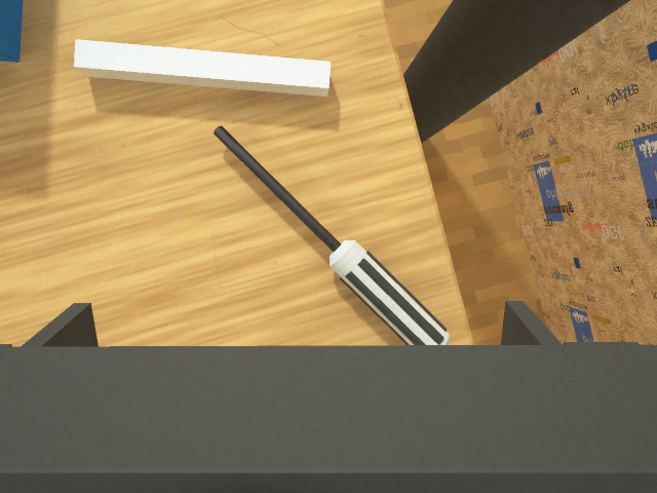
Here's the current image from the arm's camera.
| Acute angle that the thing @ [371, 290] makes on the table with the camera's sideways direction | 45 degrees |
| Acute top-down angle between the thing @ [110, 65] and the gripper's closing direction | 4 degrees |
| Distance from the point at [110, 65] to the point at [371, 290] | 13.8 centimeters |
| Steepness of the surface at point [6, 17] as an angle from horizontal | 90 degrees |
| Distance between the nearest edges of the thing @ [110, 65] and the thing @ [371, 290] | 1.8 centimeters |
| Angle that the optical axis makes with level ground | 86 degrees |
